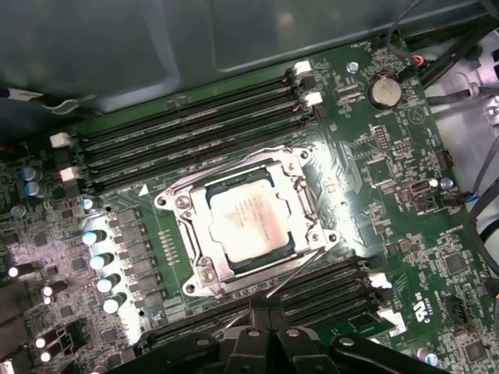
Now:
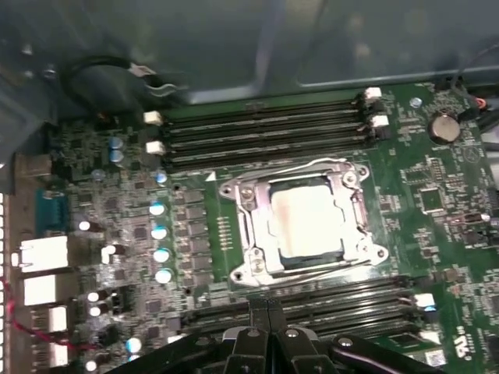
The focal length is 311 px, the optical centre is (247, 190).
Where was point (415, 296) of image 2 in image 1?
[369, 277]
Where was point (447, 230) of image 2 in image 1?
[398, 200]
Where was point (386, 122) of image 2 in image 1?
[319, 100]
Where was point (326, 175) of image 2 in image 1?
[265, 167]
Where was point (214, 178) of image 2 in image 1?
[146, 192]
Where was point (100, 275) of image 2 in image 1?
[46, 315]
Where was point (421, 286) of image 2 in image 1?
[373, 266]
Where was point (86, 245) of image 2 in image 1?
[23, 288]
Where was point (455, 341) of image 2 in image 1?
[414, 308]
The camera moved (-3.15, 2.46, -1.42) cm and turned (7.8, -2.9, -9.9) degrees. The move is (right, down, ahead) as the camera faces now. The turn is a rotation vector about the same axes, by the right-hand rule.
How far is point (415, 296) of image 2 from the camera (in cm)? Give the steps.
Same point in image 1: (369, 277)
Lens distortion: small
With the camera's turn undone = (369, 277) rotated by (-7.8, 2.9, 9.9) degrees = (373, 350)
Parallax in y = 350 - 296 = 54 px
Pixels from centre = 350 - 190 = 160 px
Depth = (focal length × move down - pixels from centre × move ahead) / parallax = (311 × 2.46 - 160 × (-1.42)) / 54 = (765.06 - (-227.2)) / 54 = 992.26 / 54 = 18.4 cm
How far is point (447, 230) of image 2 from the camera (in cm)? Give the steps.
Same point in image 1: (398, 200)
Lens distortion: small
With the camera's turn undone = (398, 200) rotated by (-7.8, 2.9, 9.9) degrees = (413, 272)
Parallax in y = 272 - 230 = 42 px
Pixels from centre = 272 - 190 = 82 px
Depth = (focal length × move down - pixels from centre × move ahead) / parallax = (311 × 2.46 - 82 × (-1.42)) / 42 = (765.06 - (-116.44)) / 42 = 881.5 / 42 = 21.0 cm
